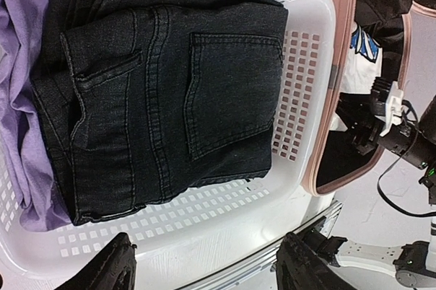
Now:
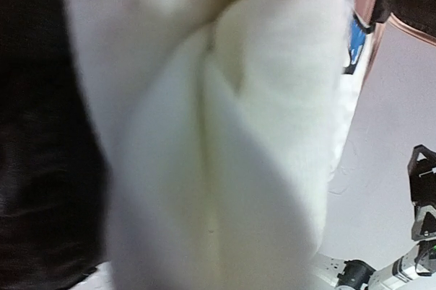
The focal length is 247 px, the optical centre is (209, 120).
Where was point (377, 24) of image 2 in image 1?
[403, 16]
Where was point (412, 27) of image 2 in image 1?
out of view
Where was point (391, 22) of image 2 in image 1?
[416, 10]
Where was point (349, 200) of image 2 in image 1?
[412, 201]
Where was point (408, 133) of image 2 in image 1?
out of view
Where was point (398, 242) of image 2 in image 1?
out of view
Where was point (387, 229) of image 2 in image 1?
out of view
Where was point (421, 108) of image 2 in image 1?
out of view
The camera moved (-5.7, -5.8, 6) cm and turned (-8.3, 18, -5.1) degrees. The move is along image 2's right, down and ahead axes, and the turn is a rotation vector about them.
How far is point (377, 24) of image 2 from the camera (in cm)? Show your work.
In image 1: (403, 16)
Lens distortion: too large to triangulate
Estimated depth ≈ 46.2 cm
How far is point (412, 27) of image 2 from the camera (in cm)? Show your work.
In image 1: out of view, so can't triangulate
Estimated depth ≈ 43.4 cm
